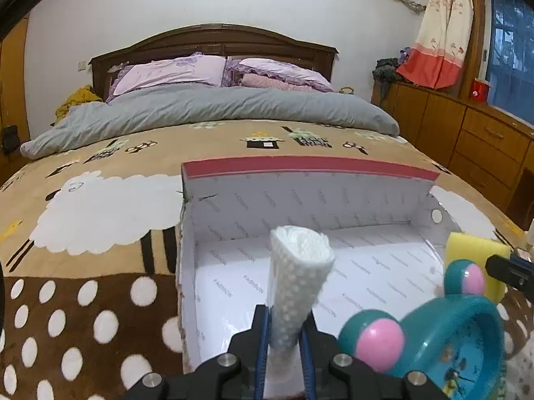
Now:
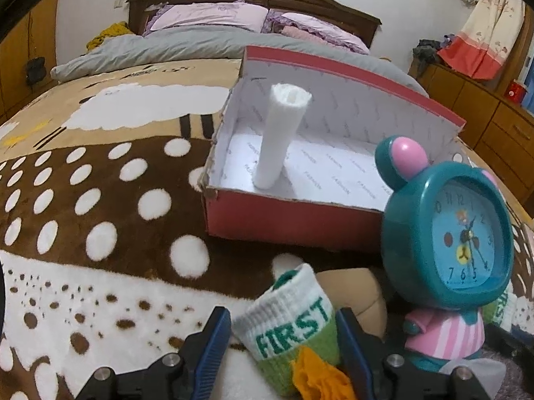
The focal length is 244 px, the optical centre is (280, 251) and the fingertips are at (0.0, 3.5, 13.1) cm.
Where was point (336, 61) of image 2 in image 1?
[292, 152]
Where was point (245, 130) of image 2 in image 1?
[207, 260]
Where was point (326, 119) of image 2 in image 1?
[291, 218]
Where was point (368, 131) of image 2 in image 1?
[339, 217]
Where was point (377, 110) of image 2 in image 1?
[346, 194]
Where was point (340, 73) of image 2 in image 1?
[298, 168]
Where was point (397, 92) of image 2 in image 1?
[365, 169]
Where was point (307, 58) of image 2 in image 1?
[259, 161]
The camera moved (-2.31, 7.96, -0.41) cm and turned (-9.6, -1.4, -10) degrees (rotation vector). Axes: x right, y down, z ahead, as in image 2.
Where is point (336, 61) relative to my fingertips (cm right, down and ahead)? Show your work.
Same point in image 1: (292, 152)
Lens distortion: too large to triangulate
Estimated depth ≈ 18.1 cm
Right of the camera ≈ 5.5 cm
Down from the camera ≈ -18.6 cm
Offset = (right, down, depth) - fingertips = (5.5, -18.6, 18.1) - (0.0, 3.5, 13.1) = (5.5, -22.1, 5.0) cm
If I closed now, would that point be between the fingertips? no
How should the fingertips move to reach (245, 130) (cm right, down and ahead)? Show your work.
Same point in image 1: (207, 260)
Lens distortion: too large to triangulate
Estimated depth ≈ 23.2 cm
Right of the camera ≈ -3.6 cm
Down from the camera ≈ -12.7 cm
Offset = (right, down, depth) - fingertips = (-3.6, -12.7, 23.2) - (0.0, 3.5, 13.1) = (-3.6, -16.2, 10.1) cm
If I closed now, would that point be between the fingertips? no
